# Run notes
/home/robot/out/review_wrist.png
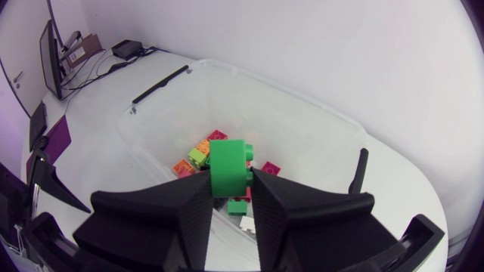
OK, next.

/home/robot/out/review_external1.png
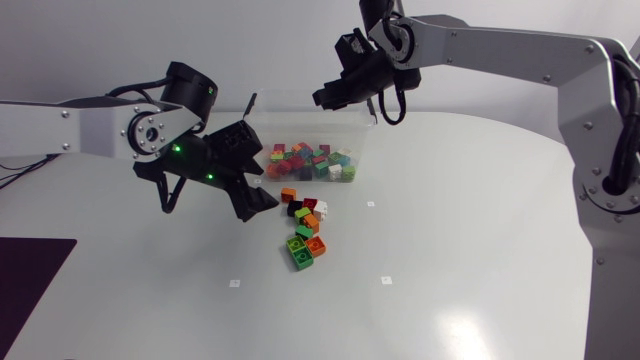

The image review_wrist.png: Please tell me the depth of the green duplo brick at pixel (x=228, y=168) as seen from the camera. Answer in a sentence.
The camera's distance to the green duplo brick at pixel (x=228, y=168) comes out to 92mm.
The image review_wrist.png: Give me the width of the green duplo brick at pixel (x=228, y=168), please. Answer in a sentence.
The physical width of the green duplo brick at pixel (x=228, y=168) comes out to 21mm.
